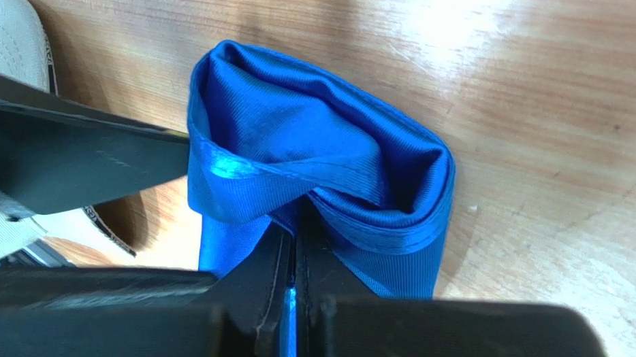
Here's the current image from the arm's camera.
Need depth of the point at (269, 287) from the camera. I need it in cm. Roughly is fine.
Close to 9 centimeters.
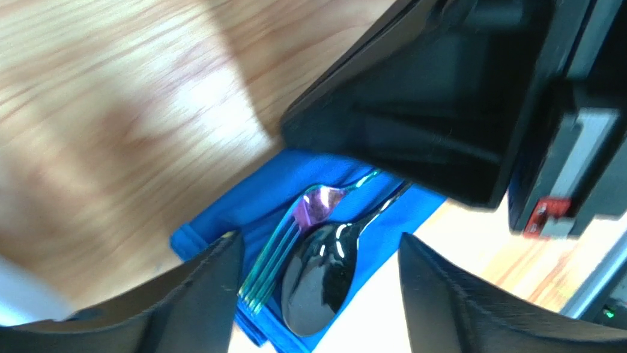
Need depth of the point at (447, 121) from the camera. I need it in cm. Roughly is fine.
Close to 12 centimeters.
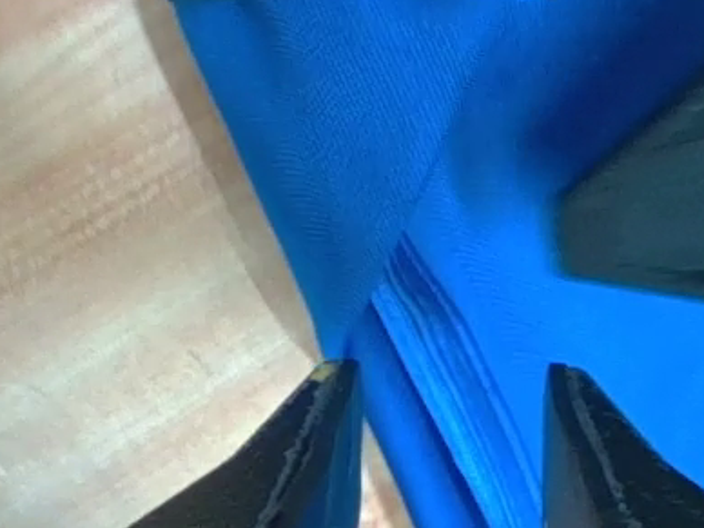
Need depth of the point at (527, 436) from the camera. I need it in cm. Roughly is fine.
Close to 18 centimeters.
